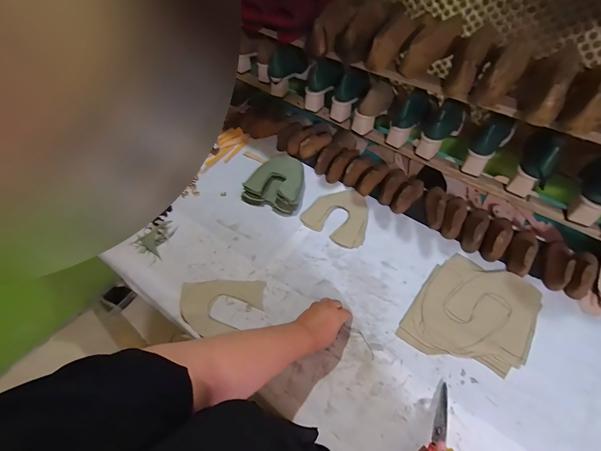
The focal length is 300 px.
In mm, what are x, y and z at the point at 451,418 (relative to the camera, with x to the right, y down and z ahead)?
(274, 352, 546)

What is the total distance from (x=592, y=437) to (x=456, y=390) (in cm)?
22.1

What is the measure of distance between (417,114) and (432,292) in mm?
452

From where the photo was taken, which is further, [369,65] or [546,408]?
[369,65]

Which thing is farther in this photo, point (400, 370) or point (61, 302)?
point (61, 302)

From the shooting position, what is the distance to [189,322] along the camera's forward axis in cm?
68.9

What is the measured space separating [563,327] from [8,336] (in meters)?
2.000

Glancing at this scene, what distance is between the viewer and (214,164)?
0.992 meters

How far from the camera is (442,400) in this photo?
21.76 inches

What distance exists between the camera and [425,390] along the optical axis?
575mm

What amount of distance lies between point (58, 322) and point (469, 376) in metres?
1.778

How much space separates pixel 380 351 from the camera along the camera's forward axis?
623 mm

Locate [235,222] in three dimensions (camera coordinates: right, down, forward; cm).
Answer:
(-18.2, -1.0, 84.0)

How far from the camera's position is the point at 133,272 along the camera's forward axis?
753 millimetres

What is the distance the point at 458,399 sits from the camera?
0.564m

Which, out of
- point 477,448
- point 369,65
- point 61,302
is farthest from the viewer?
point 61,302

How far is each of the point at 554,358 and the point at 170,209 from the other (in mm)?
980

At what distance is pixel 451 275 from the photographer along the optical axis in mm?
704

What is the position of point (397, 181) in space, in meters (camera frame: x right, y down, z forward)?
(0.271, -0.123, 0.843)

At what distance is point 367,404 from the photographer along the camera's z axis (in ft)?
1.880

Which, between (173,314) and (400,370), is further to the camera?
(173,314)

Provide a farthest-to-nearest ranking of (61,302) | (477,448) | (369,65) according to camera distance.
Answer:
(61,302) → (369,65) → (477,448)

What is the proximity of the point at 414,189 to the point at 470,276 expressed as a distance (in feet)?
0.874
